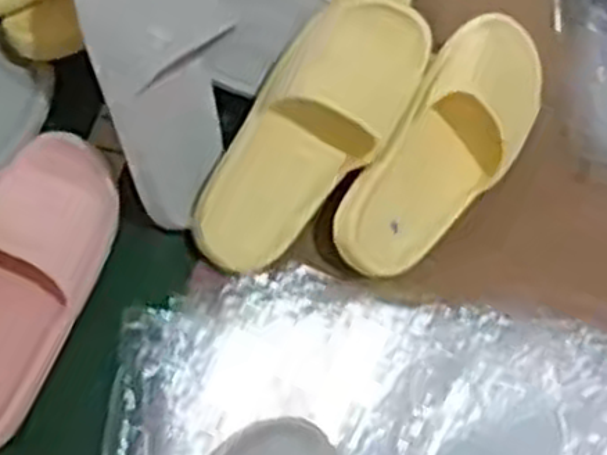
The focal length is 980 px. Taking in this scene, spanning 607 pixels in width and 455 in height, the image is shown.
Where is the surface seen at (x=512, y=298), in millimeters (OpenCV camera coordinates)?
(163, 56, 773)

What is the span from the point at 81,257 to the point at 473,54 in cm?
34.3

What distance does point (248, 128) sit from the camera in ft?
2.487

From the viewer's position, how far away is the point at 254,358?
0.698 m

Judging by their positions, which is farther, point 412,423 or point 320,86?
point 320,86

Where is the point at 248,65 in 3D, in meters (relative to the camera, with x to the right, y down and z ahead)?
(-0.043, -0.125, 0.756)

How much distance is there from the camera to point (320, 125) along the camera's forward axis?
0.742 m

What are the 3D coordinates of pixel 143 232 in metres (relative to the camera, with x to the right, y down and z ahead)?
(-0.126, 0.004, 0.772)

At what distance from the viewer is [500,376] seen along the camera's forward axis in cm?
69.6

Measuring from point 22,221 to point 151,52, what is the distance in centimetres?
15.8

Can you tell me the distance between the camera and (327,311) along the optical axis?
717 mm

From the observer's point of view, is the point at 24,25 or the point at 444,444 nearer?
the point at 444,444

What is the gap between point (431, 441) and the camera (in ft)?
2.245

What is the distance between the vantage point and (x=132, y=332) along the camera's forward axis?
0.713 m

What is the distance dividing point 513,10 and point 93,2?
0.384m

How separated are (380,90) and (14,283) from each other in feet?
1.028

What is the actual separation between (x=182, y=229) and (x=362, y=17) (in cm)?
21.8

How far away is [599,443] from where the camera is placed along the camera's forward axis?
2.200 feet

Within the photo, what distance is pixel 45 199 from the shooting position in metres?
0.739

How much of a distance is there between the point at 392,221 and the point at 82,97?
0.927 ft
